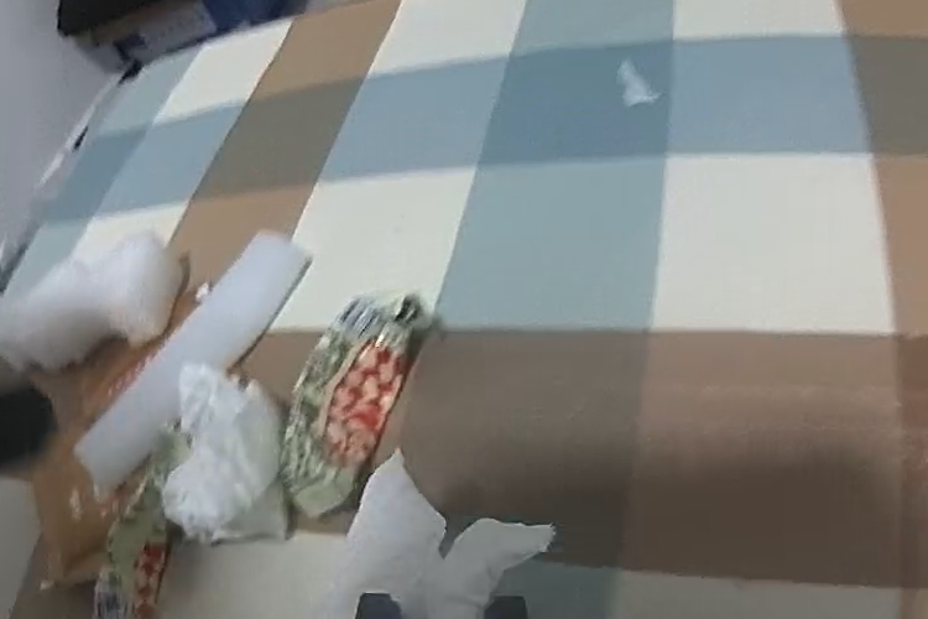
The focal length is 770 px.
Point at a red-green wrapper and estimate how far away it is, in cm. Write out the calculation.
Position in the image: (358, 399)
Opposite edges: (294, 386), (387, 424)
Size in pixels = √((387 − 294)² + (424 − 386)²) = 100 px
True size ≈ 2.7 cm
Distance = focal length × true size / size in pixels = 770 × 2.7 / 100 = 20.8 cm
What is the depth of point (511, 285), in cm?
21.0
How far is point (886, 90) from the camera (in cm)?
19.5
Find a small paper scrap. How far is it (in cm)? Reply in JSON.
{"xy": [636, 89], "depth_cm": 23.1}
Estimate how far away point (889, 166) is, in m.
0.182
